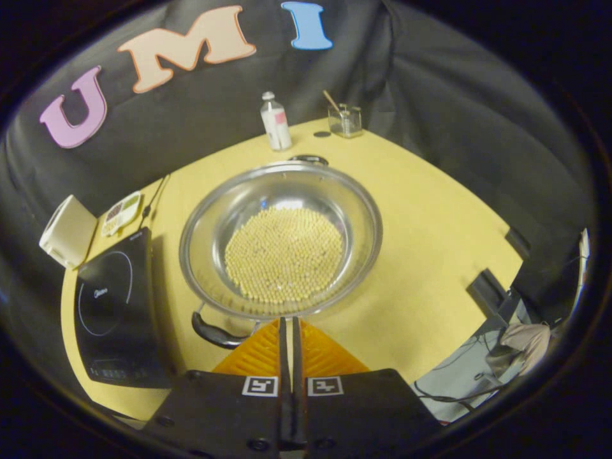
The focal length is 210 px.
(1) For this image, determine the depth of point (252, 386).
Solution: 5.7 centimetres
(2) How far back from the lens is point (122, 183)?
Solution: 42.8 centimetres
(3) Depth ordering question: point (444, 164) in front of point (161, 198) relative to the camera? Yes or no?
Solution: no
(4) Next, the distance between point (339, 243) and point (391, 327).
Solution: 15.6 centimetres
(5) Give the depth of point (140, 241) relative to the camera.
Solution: 27.7 centimetres
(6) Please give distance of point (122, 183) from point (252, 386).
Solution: 70.9 centimetres
